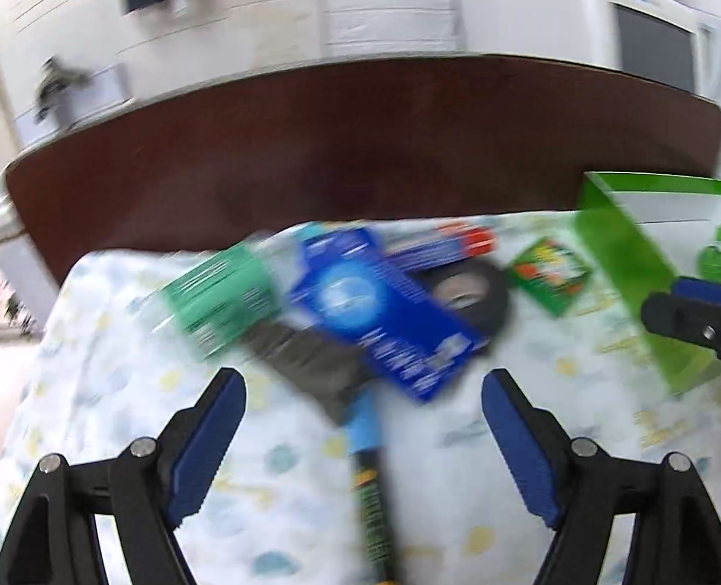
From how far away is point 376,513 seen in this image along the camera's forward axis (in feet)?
0.520

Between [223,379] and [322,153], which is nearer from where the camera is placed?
[223,379]

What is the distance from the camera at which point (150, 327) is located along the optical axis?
275mm

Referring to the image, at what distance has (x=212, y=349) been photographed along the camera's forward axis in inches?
9.37

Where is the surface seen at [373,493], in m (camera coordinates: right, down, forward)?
(0.006, 0.104, 0.166)

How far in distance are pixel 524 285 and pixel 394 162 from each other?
0.140 metres

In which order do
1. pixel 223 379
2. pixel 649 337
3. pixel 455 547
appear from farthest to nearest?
1. pixel 649 337
2. pixel 455 547
3. pixel 223 379

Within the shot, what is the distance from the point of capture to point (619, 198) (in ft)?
0.948

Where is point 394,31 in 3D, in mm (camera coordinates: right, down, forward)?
(66, -533, 596)

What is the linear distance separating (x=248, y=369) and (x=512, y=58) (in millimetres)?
299

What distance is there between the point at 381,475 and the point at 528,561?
0.320 feet

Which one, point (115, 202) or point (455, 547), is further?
point (115, 202)

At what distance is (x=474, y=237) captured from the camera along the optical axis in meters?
0.256

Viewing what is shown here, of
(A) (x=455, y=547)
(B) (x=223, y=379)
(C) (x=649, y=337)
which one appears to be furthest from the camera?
(C) (x=649, y=337)

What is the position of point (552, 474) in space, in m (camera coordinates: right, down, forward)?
(0.041, 0.040, 0.063)

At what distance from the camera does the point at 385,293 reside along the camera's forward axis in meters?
0.200

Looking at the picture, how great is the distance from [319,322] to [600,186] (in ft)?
0.853

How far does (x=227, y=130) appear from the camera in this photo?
0.241 m

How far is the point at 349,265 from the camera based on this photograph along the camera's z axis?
201 millimetres

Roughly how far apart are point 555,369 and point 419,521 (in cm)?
13.6

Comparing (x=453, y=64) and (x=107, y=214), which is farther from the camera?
(x=107, y=214)

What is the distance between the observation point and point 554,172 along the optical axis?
0.280 m

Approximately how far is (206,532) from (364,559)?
9.1cm
